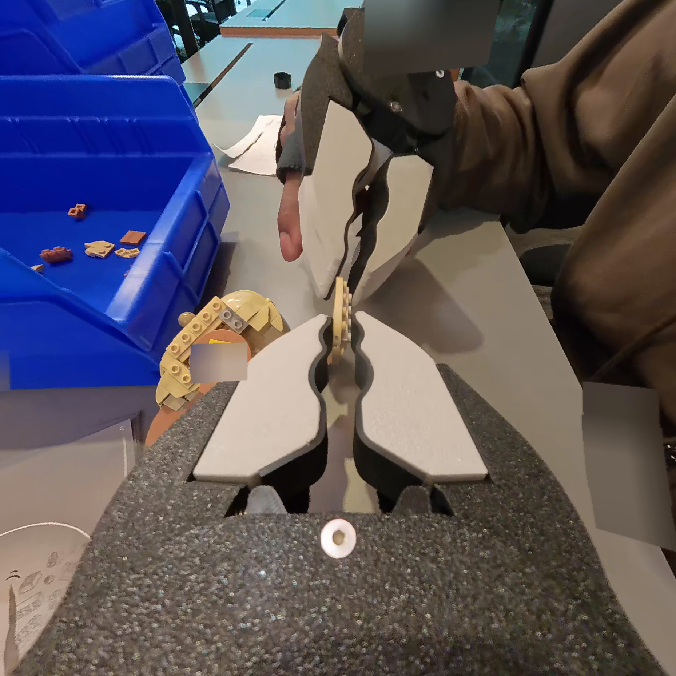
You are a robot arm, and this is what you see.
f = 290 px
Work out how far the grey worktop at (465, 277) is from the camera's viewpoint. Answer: 28.1 centimeters
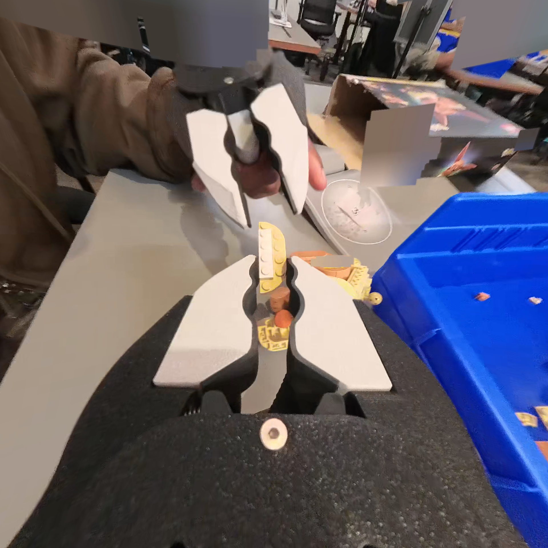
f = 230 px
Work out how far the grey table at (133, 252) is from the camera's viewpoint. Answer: 24.1 centimeters
